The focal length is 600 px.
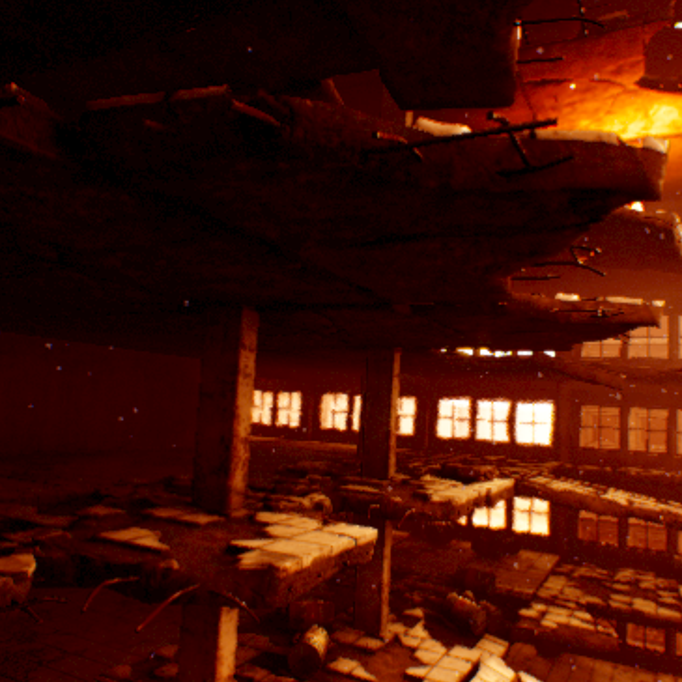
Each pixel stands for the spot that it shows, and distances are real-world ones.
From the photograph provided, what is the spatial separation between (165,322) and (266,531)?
4.51 metres

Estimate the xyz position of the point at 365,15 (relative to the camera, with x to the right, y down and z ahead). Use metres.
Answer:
(0.25, -3.16, 5.88)

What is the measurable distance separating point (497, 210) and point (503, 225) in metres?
0.33

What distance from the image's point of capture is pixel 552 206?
3545mm

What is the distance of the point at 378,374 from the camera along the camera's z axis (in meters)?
12.3

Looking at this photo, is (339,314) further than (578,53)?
No

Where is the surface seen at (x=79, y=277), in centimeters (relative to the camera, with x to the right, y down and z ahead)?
(-282, -68, 661)

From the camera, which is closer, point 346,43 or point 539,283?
point 346,43

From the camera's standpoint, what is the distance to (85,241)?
15.8ft

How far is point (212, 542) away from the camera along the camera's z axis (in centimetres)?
615

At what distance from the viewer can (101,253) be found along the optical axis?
17.2ft

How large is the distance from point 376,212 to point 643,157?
1.56 metres

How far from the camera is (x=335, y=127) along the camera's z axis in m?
3.10

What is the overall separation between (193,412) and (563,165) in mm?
16299

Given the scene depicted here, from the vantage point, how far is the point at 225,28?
7.05 metres

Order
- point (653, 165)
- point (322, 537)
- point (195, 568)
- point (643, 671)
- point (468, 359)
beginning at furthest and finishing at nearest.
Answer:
point (643, 671) > point (468, 359) > point (322, 537) > point (195, 568) > point (653, 165)

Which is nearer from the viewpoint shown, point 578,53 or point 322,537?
point 322,537

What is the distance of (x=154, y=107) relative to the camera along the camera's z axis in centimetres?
325

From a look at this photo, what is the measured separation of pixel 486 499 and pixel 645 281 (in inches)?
403

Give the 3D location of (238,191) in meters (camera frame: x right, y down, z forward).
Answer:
(-0.60, -0.89, 3.60)

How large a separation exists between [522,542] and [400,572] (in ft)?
18.9

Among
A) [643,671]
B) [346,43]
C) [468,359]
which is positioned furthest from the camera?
[643,671]

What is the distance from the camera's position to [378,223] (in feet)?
13.2
